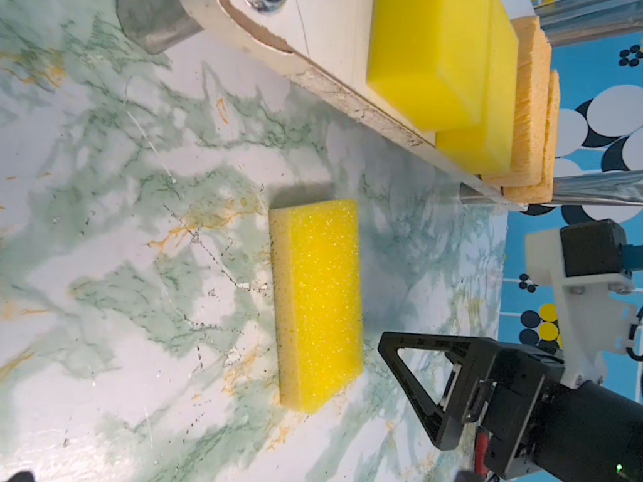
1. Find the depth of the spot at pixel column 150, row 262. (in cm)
I'd estimate 17.5 centimetres.
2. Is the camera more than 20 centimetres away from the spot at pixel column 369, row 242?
Yes
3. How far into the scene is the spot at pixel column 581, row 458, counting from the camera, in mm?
Its depth is about 254 millimetres.
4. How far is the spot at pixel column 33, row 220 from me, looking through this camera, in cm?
Close to 13.2 centimetres.
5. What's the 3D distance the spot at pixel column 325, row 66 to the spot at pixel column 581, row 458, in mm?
About 235 millimetres, straight-line.
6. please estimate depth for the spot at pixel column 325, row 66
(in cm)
I'd say 16.6 centimetres.
